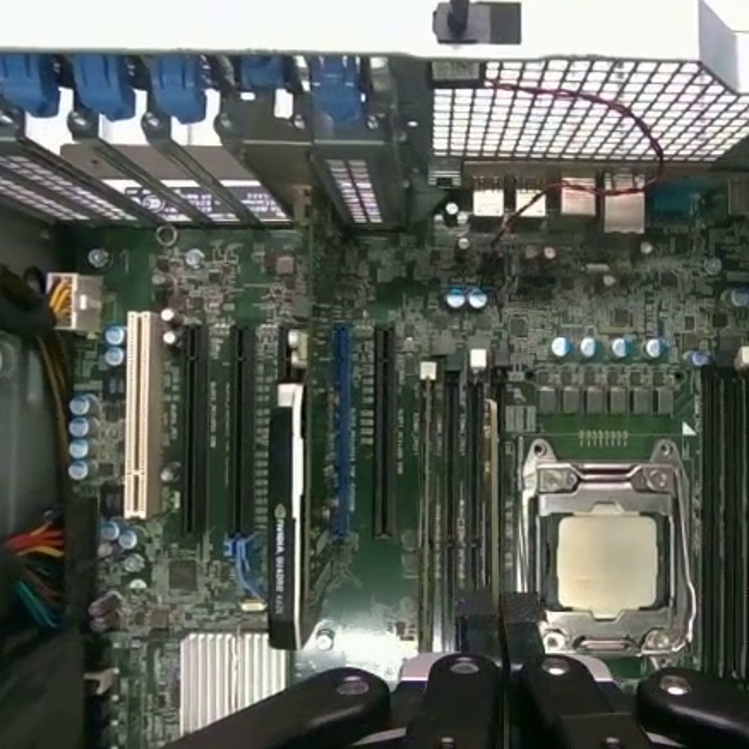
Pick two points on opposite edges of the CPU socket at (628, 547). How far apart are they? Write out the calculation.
True span ~ 7.5 cm
Endpoints: (520, 544), (690, 549)
Span in pixels = sqrt((690 - 520)**2 + (549 - 544)**2) = 170 px
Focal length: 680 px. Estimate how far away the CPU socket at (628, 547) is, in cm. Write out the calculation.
Depth = focal length * true span / span in pixels = 680 * 7.5 / 170 = 30.0 cm
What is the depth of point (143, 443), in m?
0.278
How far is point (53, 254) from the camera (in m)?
0.288
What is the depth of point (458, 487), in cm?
29.5
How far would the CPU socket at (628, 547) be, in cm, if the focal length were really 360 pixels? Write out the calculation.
Depth = focal length * true span / span in pixels = 360 * 7.5 / 170 = 15.9 cm
